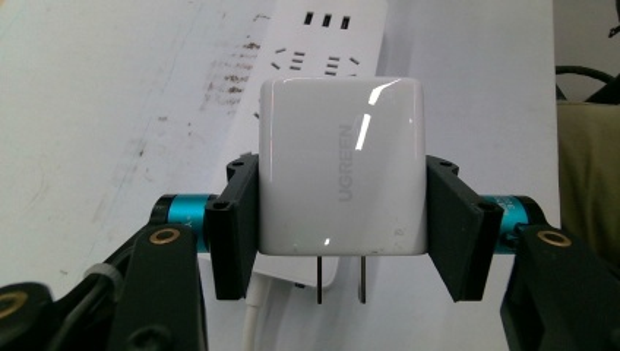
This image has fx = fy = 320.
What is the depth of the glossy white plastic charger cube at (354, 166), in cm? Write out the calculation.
Physical span: about 4.1 cm
Edge pixels: (259, 166), (424, 166)
Span in pixels = 424 - 259 = 165 px
Distance from the camera = focal length * physical span / span in pixels = 320 * 4.1 / 165 = 8.0 cm
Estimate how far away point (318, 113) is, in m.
0.079
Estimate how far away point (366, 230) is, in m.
0.078
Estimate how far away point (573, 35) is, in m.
1.024
